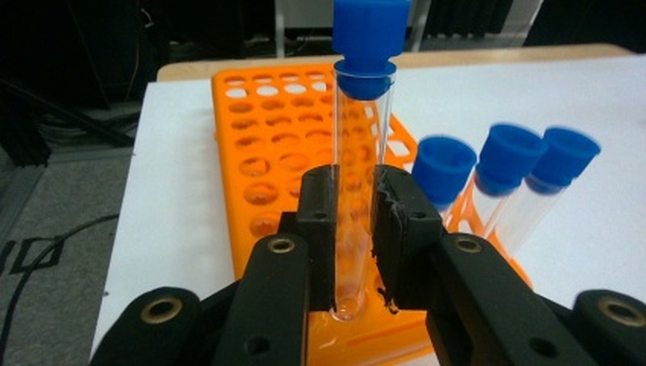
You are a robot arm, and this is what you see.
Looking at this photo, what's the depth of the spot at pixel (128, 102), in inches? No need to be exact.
52 in
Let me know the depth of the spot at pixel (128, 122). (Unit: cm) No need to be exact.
128 cm
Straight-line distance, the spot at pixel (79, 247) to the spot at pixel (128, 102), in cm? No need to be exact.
66 cm
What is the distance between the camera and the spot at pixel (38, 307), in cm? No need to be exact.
80 cm
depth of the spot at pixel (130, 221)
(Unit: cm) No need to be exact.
21 cm
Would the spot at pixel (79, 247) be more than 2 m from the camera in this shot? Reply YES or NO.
NO
